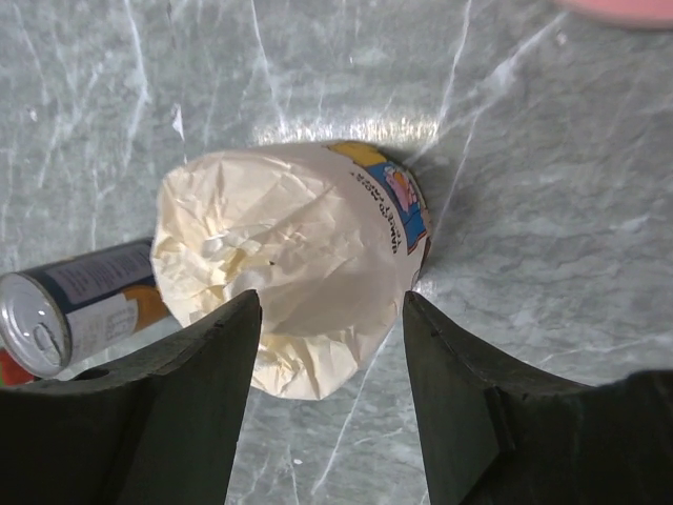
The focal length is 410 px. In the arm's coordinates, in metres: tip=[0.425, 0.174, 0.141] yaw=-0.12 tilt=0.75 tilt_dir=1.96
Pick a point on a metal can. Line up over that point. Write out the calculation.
Metal can: pixel (66, 309)
Spot straight below the gripper: (336, 296)
Error right in the image ≈ -0.200 m
Error up in the image ≈ -0.044 m
Image right, in the arm's axes = (cos(yaw), sin(yaw)) = (cos(-0.12), sin(-0.12)) = (0.993, -0.120)
Image up, in the arm's axes = (-sin(yaw), cos(yaw)) = (0.120, 0.993)
Move = error right × image right + error up × image up = -0.200 × (0.993, -0.120) + (-0.044) × (0.120, 0.993) = (-0.204, -0.020) m
Target = tip + move = (0.425, 0.174) + (-0.204, -0.020) = (0.221, 0.154) m
Length of the move = √((-0.204)² + (-0.020)²) = 0.205 m
Lined up before the move (within 0.02 m)? 0.205 ≥ 0.02, so no
